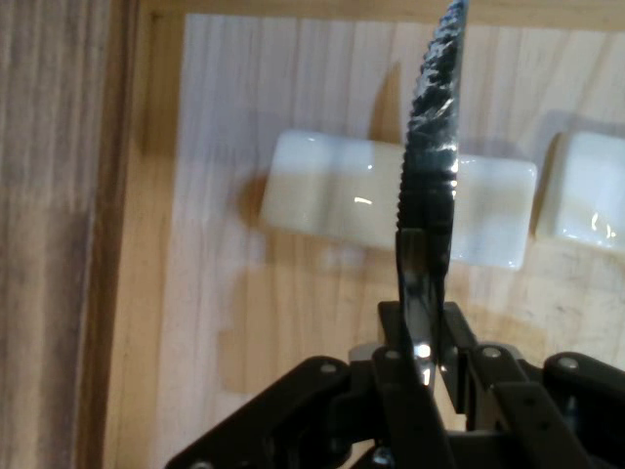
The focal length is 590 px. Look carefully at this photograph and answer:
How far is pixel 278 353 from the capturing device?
26.7 cm

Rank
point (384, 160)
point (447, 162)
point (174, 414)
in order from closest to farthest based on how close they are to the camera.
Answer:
point (447, 162) < point (384, 160) < point (174, 414)

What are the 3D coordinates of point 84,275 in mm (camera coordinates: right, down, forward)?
(-62, 11, 161)

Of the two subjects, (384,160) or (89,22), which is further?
(384,160)

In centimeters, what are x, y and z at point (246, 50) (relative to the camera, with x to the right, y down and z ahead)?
(-3.0, -8.3, 26.7)

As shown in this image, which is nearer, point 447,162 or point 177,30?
point 447,162

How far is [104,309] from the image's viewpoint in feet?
0.559

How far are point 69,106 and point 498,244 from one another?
15.9cm

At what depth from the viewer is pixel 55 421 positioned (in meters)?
0.165

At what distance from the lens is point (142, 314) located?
0.278 m

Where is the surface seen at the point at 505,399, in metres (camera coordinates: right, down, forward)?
(0.036, 0.031, 0.111)

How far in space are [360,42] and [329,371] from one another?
0.170m

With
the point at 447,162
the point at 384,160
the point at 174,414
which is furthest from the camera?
the point at 174,414

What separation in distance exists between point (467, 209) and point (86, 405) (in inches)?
5.97

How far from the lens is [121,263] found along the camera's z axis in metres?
0.176

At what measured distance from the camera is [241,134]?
0.267m

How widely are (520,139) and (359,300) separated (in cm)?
9.5

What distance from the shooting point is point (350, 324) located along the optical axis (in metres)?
0.261

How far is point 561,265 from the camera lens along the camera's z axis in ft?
0.801

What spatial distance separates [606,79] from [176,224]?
0.636ft

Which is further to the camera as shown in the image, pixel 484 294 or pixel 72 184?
pixel 484 294

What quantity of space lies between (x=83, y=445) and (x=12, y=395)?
24mm

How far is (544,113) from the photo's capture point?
0.243 m
